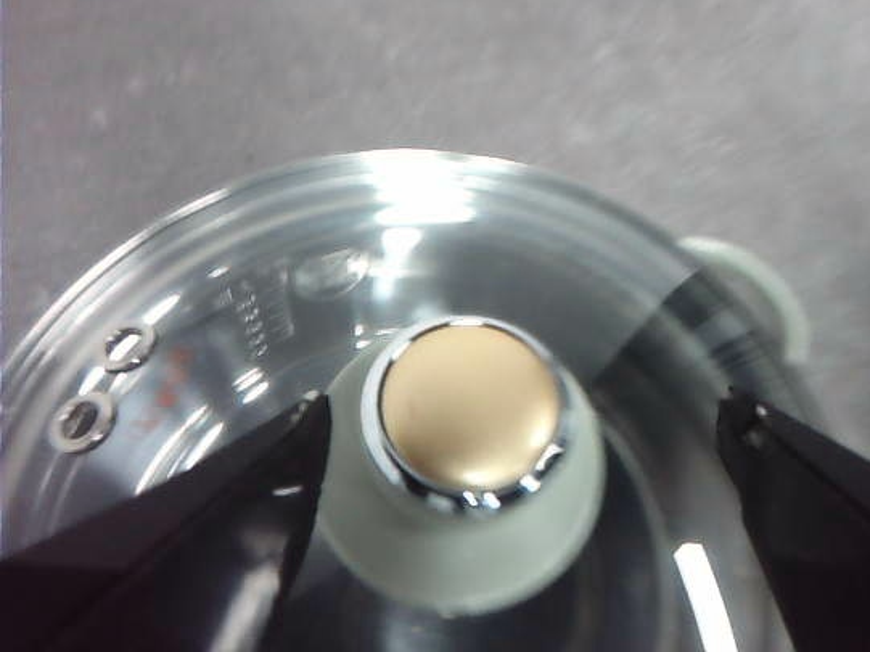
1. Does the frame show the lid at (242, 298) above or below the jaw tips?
above
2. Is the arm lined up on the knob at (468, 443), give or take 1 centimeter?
no
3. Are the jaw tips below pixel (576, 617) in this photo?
no
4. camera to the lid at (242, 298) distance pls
approximately 24 centimeters
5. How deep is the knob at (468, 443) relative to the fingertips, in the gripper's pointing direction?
approximately 2 centimeters
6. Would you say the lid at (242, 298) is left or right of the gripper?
left
